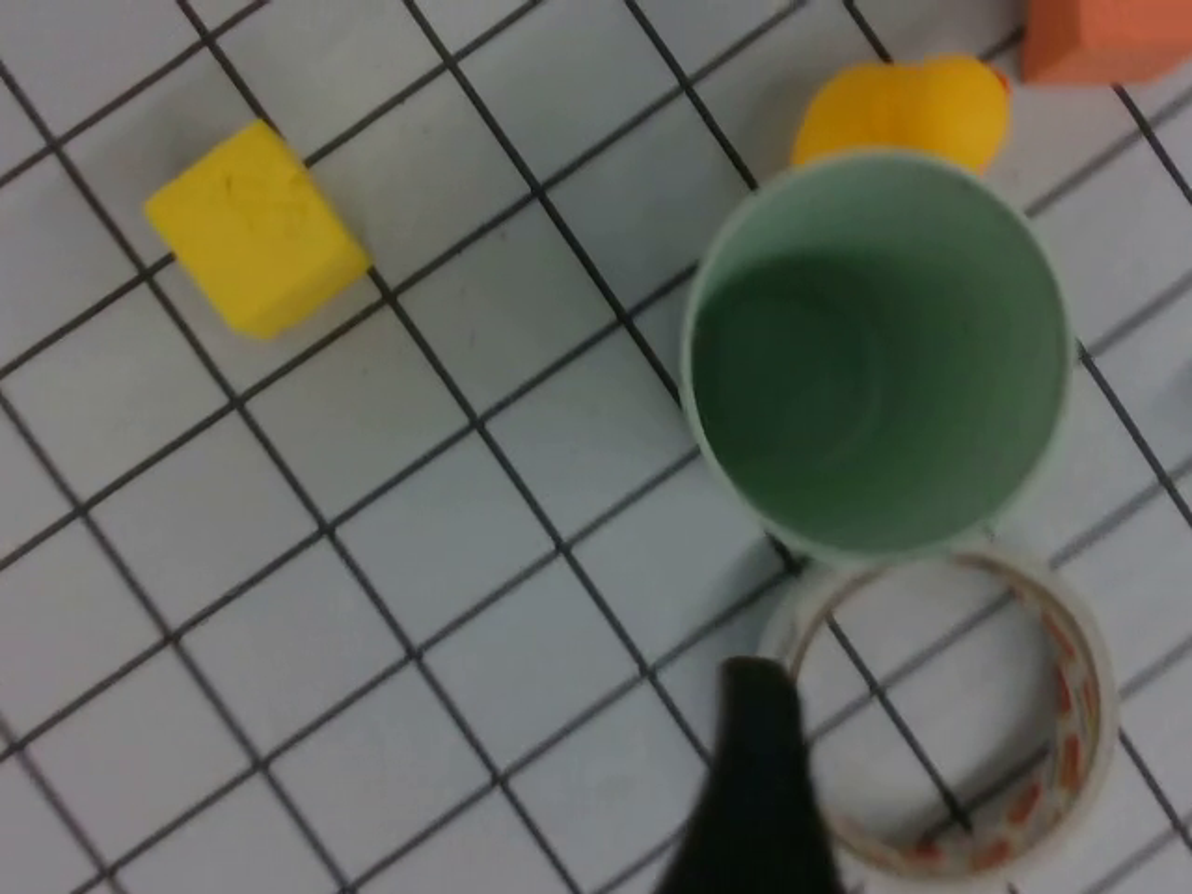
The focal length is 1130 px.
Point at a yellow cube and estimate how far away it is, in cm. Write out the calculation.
Position in the image: (257, 228)
Endpoints: (200, 159), (314, 311)
Apparent span = sqrt((314 - 200)^2 + (311 - 159)^2) = 190 px
Actual span: about 4.7 cm
Distance from the camera = focal length * actual span / apparent span = 1130 * 4.7 / 190 = 28.0 cm
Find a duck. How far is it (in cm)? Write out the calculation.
Position in the image: (902, 110)
Endpoints: (809, 106), (1010, 116)
Apparent span = sqrt((1010 - 809)^2 + (116 - 106)^2) = 201 px
Actual span: about 4.9 cm
Distance from the camera = focal length * actual span / apparent span = 1130 * 4.9 / 201 = 27.5 cm
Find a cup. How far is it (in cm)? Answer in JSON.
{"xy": [878, 356], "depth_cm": 30.3}
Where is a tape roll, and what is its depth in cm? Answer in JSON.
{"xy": [952, 717], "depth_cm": 31.2}
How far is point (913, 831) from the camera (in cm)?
31.1
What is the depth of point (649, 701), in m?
0.317
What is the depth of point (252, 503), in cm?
31.5
